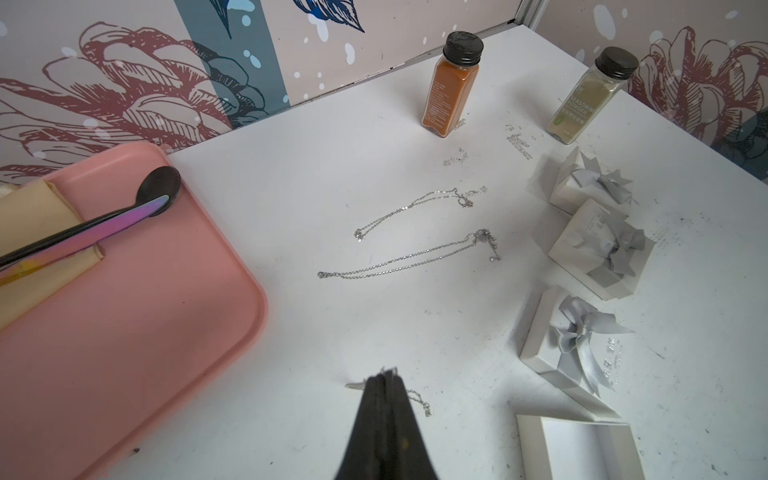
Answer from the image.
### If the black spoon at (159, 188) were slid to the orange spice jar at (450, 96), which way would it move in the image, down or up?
up

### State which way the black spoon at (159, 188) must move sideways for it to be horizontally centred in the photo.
right

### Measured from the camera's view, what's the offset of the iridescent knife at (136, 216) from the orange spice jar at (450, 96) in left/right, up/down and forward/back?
left: 0.322 m, then down: 0.140 m, then back: 0.065 m

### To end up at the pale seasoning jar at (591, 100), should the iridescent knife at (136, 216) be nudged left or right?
right

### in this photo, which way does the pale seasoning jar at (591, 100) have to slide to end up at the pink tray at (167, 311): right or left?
left

